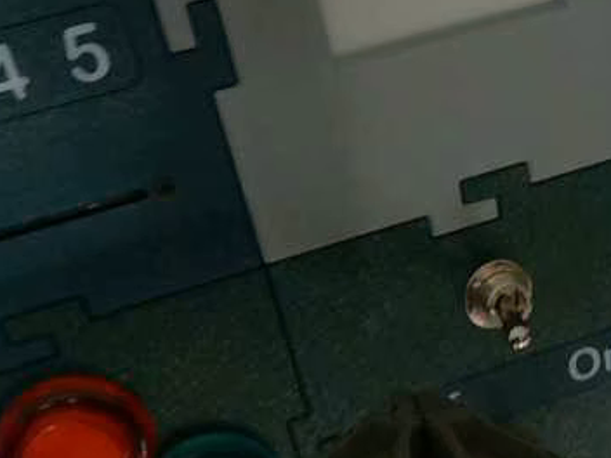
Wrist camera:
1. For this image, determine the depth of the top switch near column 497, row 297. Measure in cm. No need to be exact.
Approximately 17 cm
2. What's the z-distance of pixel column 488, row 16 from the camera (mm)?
Approximately 157 mm
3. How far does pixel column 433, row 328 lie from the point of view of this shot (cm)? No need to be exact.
Approximately 17 cm
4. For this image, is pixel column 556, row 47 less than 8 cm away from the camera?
No
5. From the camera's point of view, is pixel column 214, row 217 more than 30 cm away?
No
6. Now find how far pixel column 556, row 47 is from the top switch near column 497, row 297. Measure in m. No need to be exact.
Approximately 0.06 m
